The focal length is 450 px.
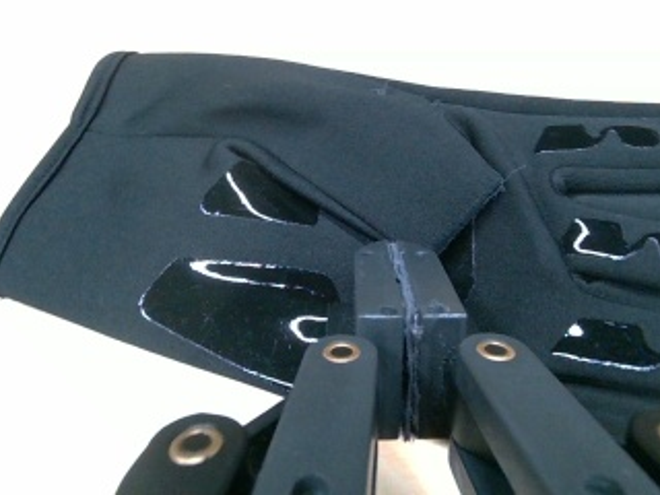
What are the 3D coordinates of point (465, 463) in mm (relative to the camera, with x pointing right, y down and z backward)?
(21, 34, -69)

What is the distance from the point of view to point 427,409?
78 millimetres

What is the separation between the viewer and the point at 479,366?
0.066m

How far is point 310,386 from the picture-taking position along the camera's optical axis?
0.063 m

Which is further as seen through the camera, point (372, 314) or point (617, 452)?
point (372, 314)

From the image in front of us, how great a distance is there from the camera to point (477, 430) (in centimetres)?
6.8

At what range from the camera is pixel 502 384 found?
62 millimetres

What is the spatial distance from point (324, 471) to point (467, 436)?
0.031 metres

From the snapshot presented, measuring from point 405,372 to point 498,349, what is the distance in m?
0.016

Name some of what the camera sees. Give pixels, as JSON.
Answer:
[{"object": "black glove", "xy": [331, 194]}]

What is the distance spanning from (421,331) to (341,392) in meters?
0.020

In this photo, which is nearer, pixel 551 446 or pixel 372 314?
pixel 551 446

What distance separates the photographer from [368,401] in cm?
6.0

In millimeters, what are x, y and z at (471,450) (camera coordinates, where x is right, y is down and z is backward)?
(22, 32, -69)

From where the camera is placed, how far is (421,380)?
0.254ft

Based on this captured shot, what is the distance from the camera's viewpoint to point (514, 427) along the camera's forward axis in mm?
54
